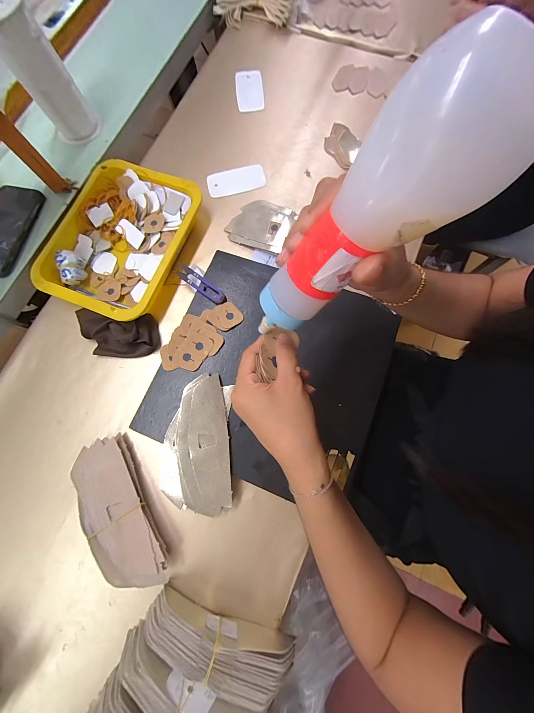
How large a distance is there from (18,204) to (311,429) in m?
0.67

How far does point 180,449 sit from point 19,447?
255mm

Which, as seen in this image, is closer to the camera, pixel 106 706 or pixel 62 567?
pixel 106 706

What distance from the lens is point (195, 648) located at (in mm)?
289

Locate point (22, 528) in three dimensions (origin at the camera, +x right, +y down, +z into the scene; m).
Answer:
(-0.335, 0.234, 0.366)

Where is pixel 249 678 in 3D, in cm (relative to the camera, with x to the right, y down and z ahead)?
(-1.8, 34.3, 28.5)

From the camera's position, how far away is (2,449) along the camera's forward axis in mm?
391

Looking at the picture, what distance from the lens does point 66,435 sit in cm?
39.4

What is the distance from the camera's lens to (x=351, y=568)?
22.7 cm

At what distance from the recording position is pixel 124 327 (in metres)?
0.41

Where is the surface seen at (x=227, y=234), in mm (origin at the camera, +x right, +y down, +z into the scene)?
(-68, -210, 459)

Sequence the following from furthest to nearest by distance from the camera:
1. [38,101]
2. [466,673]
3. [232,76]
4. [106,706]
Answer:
1. [232,76]
2. [38,101]
3. [106,706]
4. [466,673]

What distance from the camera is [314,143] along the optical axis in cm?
49.2

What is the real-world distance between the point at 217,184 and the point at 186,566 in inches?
23.64

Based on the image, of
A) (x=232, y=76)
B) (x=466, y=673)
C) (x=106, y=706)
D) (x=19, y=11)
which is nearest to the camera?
(x=466, y=673)

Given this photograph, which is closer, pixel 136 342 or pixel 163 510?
pixel 163 510

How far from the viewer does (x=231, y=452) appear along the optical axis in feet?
1.17

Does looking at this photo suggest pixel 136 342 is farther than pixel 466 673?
Yes

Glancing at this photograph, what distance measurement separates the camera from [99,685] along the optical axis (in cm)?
32.6

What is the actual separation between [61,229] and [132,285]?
0.15 meters

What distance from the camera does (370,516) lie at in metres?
0.38

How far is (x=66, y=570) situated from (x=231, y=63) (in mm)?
921

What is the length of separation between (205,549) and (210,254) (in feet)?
1.44
